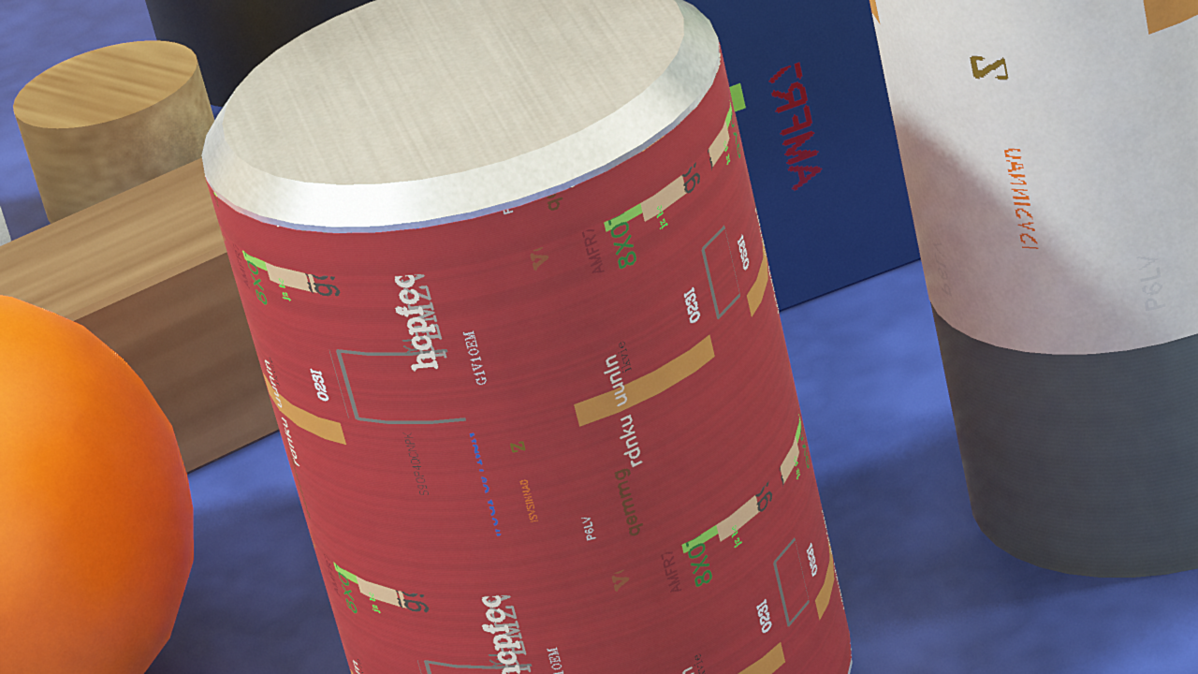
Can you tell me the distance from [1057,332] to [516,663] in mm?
97

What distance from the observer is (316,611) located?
0.640m

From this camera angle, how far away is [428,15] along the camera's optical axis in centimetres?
56.2

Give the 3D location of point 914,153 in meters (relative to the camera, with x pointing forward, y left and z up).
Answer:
(0.582, -0.047, 0.027)

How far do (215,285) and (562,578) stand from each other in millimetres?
158

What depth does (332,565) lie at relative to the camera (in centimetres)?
56.1

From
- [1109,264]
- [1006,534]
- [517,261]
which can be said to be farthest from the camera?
[1006,534]

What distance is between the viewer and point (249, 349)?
687mm

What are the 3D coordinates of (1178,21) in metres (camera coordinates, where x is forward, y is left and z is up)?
(0.555, -0.082, 0.045)

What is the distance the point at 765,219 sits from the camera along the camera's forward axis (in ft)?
2.250

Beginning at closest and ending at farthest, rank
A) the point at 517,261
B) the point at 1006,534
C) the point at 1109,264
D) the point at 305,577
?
the point at 517,261, the point at 1109,264, the point at 1006,534, the point at 305,577

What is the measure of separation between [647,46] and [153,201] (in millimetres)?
186

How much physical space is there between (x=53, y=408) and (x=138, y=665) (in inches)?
1.75

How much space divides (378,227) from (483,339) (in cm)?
2.1

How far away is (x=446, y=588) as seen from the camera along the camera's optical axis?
544 mm

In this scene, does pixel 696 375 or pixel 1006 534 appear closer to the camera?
pixel 696 375

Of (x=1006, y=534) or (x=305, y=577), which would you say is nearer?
(x=1006, y=534)

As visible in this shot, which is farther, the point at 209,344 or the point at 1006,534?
the point at 209,344

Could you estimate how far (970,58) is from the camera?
0.560 m

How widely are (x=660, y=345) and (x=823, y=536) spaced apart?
57 mm

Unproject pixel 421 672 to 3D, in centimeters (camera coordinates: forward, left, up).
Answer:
(55.5, 2.5, -4.8)

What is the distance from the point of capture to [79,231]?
0.696 metres

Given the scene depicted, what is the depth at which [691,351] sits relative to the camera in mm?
534
